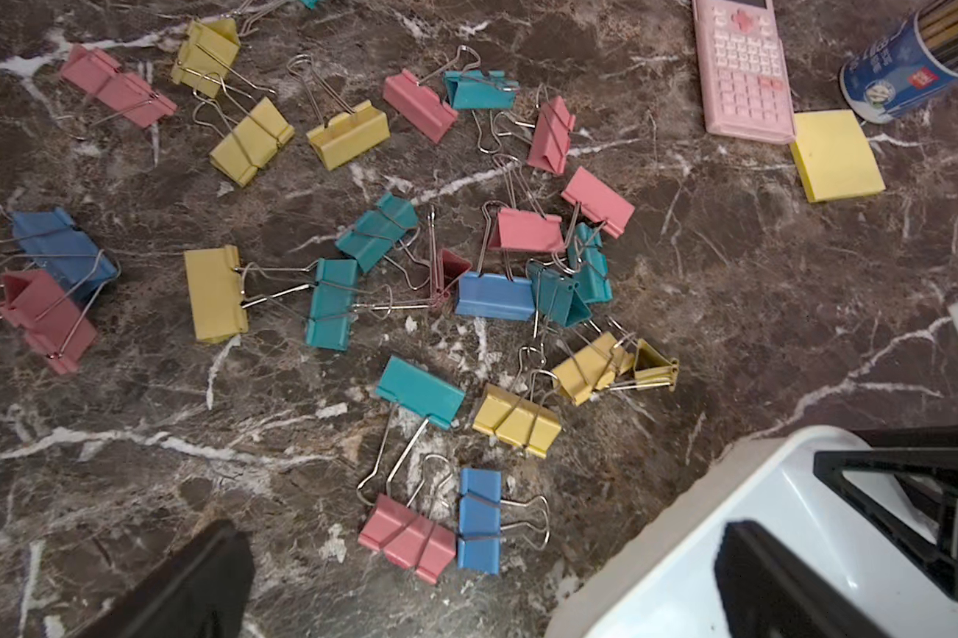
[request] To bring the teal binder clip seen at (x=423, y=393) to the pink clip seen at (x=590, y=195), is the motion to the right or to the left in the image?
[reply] Right.
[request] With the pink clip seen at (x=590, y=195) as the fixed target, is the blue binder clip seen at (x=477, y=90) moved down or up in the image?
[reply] Down.
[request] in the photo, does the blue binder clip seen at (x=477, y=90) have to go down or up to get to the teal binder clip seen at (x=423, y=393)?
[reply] Down.
